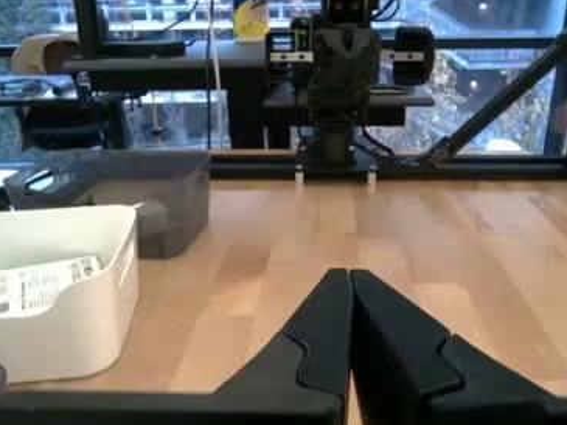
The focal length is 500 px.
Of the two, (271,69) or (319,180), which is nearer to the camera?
(271,69)

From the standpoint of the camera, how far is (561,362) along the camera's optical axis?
358 mm

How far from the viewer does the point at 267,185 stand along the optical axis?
29.20 inches

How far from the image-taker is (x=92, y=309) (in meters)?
0.342

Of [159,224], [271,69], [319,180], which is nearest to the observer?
[159,224]

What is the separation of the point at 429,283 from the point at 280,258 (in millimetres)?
152

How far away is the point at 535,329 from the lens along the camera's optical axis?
1.296 feet

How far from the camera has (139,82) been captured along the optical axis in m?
1.077

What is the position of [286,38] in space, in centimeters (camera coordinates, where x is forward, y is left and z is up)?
(56.1, -0.4, 19.6)

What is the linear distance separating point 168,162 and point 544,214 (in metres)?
0.471

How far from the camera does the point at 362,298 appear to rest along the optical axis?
90 millimetres

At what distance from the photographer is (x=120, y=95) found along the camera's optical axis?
1.116 metres

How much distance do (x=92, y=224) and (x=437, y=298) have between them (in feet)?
1.021

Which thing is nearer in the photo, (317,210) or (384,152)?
(317,210)

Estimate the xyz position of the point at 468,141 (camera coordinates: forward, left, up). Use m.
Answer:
(0.723, -0.270, 0.103)

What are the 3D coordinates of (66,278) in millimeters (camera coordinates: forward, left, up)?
(416, 177, -54)

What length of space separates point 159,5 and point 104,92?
83.28 inches

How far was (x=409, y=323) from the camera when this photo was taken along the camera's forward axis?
0.257 feet

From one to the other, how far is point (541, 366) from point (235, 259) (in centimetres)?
29.5

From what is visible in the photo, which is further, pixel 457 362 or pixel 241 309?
pixel 241 309

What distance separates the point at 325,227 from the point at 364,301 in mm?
505

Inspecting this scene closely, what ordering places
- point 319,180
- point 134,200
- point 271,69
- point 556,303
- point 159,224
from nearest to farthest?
point 556,303, point 159,224, point 271,69, point 134,200, point 319,180

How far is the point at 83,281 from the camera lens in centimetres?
33.0
